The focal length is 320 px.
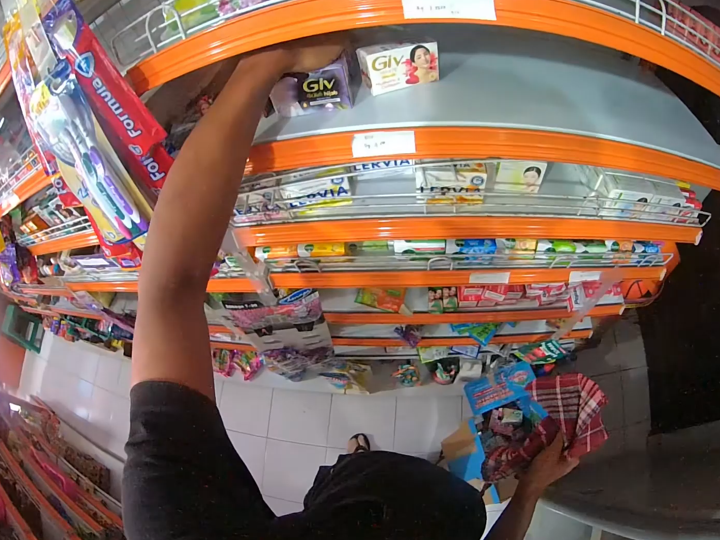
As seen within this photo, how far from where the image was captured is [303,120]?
0.339 meters

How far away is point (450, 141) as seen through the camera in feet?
1.006

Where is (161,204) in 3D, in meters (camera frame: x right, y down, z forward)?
(-0.169, -0.057, 0.229)

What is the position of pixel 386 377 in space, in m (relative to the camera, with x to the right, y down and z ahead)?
(0.115, 0.456, 1.293)

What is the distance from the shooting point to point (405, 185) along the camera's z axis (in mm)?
461

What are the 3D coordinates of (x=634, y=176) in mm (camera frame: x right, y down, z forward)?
(421, -143, 332)

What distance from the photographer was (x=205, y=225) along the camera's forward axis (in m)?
0.250

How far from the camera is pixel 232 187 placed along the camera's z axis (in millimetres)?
275

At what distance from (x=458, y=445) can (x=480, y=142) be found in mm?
982

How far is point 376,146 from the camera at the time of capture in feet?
1.053

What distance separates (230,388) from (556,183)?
5.015 ft

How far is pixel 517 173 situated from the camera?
40.0 cm

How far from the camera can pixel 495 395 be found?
956mm

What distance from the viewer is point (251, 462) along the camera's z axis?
1.240 m
